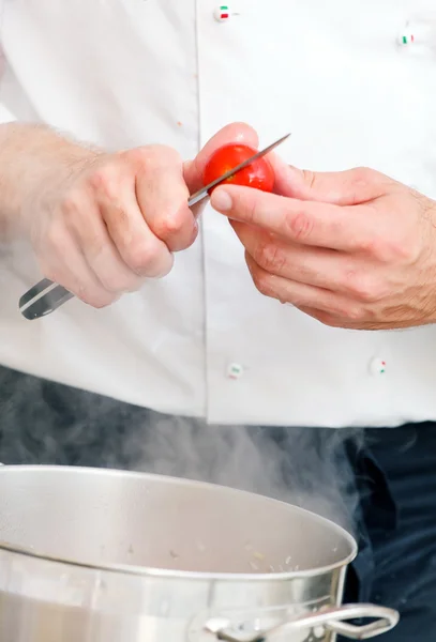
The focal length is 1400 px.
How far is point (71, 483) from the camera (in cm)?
81.0
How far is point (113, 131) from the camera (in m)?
0.948
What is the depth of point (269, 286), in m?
0.792
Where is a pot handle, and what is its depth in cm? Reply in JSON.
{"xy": [321, 621], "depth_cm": 67.1}
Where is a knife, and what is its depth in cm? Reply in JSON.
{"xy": [59, 294], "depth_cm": 85.7}
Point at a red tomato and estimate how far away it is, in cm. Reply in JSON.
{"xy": [245, 174], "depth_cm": 75.4}
